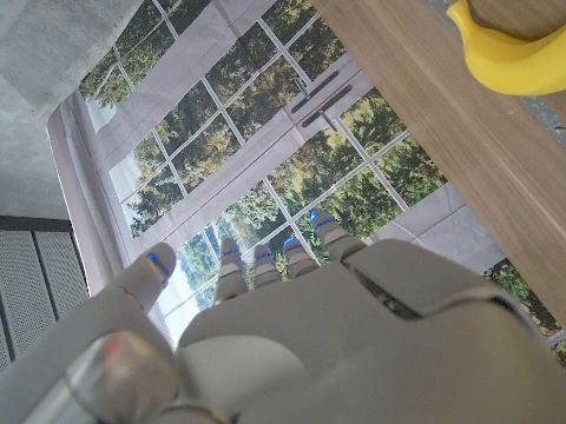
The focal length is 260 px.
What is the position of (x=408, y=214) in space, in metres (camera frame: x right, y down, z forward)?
(0.233, 0.006, 0.523)

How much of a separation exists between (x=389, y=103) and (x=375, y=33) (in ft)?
0.437

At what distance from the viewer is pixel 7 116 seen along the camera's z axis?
2.759ft

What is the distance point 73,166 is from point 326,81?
0.793 m

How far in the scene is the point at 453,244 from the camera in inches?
19.72

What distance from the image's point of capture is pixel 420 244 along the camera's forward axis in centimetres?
51.2

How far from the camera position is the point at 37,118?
90.3cm

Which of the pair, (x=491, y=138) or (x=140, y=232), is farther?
(x=140, y=232)

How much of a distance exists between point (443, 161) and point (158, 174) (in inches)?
25.68

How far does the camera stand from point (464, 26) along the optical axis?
0.265 m

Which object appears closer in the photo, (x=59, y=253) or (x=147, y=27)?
(x=147, y=27)

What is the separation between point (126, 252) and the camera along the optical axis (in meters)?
0.685

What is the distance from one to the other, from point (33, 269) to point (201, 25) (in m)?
1.282

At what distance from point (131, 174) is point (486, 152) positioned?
2.571ft

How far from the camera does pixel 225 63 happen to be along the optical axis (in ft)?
2.232

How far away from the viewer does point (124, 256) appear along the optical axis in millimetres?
685

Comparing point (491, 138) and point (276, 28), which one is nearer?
point (491, 138)

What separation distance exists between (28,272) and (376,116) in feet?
5.104

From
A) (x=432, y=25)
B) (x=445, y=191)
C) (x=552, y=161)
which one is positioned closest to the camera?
(x=552, y=161)

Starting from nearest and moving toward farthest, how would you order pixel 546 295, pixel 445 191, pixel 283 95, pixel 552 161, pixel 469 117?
pixel 552 161 → pixel 469 117 → pixel 546 295 → pixel 445 191 → pixel 283 95

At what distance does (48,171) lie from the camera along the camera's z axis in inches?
43.32

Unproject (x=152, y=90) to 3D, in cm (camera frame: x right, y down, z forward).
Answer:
(-38.3, -32.8, 74.4)

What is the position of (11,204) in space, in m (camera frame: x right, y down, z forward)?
(-1.280, -0.033, 1.123)
